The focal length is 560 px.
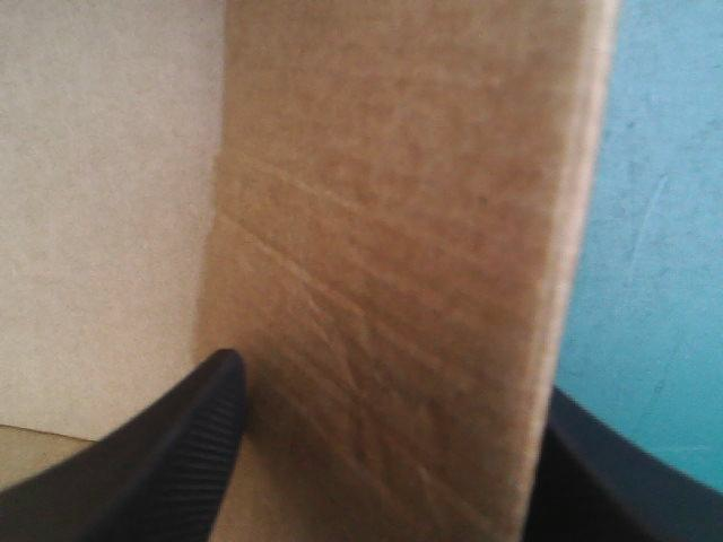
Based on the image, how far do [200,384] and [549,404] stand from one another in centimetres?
6.1

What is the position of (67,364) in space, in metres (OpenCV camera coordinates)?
(-0.103, 0.042, 0.199)

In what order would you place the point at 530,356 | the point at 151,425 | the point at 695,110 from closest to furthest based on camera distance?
1. the point at 530,356
2. the point at 151,425
3. the point at 695,110

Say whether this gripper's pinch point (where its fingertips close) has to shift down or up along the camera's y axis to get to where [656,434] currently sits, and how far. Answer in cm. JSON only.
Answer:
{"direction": "down", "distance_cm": 2.9}

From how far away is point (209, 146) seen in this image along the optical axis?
0.564 feet

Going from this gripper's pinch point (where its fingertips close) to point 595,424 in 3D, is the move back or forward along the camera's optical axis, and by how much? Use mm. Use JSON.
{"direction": "back", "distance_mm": 32}

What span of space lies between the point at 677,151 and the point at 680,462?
3.95 inches

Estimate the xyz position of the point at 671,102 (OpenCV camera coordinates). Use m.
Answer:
(0.086, -0.039, 0.155)

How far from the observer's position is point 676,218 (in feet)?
0.535

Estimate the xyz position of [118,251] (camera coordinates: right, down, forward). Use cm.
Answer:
(-8.0, 0.2, 18.6)

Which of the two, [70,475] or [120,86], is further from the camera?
[120,86]

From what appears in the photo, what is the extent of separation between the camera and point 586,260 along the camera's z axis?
169mm

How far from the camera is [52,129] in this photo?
6.96 inches

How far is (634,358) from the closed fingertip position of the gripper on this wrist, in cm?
9.9

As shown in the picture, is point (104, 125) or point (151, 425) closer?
point (151, 425)

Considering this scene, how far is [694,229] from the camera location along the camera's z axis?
0.163 m

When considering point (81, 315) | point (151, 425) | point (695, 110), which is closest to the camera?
point (151, 425)

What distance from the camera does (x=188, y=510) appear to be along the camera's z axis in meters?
0.090

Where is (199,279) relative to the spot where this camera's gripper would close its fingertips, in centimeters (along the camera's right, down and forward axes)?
(-5.3, -2.1, 6.0)

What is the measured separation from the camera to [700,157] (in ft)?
0.518

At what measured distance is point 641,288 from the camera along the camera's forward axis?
0.556 ft

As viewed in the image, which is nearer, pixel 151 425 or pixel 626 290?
pixel 151 425

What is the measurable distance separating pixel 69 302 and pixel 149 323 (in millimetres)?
29

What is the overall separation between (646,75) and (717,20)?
0.022m

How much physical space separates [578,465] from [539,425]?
0.012 meters

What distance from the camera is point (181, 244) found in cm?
18.2
